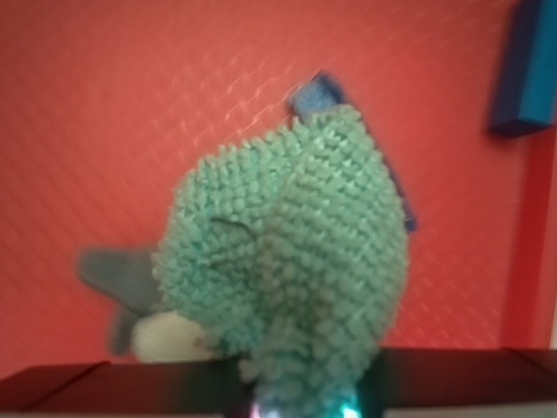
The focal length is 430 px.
What is the depth value of the mouse @ (127, 285)? [meters] Round it. 0.19 m
Depth to the red tray @ (52, 74), please. [meters] Round it. 0.19 m
How much distance separates the camera from the point at (351, 53)? [meters] Round it. 0.20 m
Report the depth value at the point at (228, 23). [meters] Round it. 0.20 m
Need depth of the point at (201, 18) from the camera. [meters] Round it. 0.20 m
Can you tell how far the point at (516, 238) is from the camera? [meters] Round it. 0.21 m
